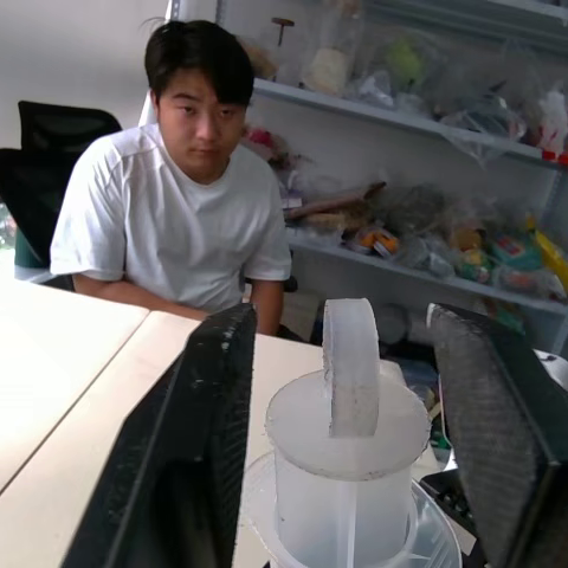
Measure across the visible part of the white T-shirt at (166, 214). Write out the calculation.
Actual size ≈ 46.4 cm
Edges: (67, 190), (287, 243)
Size in pixels = √((287 - 67)² + (243 - 190)²) = 226 px
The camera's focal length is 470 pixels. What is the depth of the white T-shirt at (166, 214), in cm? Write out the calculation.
Distance from the camera = focal length × actual size / size in pixels = 470 × 46.4 / 226 = 96.5 cm
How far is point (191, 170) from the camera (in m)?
0.881
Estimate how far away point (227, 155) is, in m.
0.879
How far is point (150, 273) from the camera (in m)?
0.945
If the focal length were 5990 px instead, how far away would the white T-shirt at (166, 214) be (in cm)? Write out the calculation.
Distance from the camera = focal length × actual size / size in pixels = 5990 × 46.4 / 226 = 1229.8 cm
